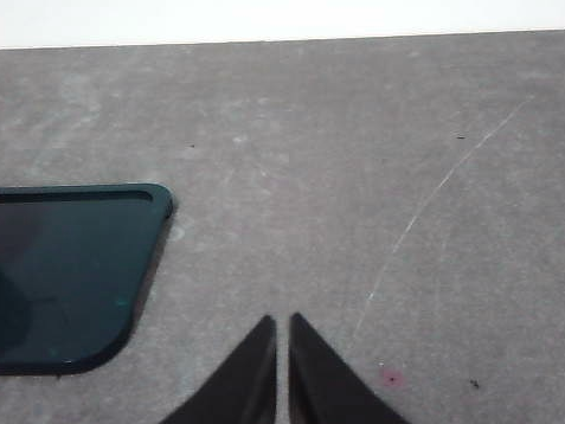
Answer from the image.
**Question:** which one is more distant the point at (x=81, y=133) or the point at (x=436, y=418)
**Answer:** The point at (x=81, y=133)

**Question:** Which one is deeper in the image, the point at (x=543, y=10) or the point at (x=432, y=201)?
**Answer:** The point at (x=543, y=10)

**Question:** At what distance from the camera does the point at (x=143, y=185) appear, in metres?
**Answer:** 0.390 metres

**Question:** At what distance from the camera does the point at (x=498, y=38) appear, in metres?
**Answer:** 0.665 metres

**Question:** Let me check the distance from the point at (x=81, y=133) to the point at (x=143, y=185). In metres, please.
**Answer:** 0.135 metres

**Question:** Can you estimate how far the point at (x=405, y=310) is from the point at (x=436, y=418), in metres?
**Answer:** 0.065 metres

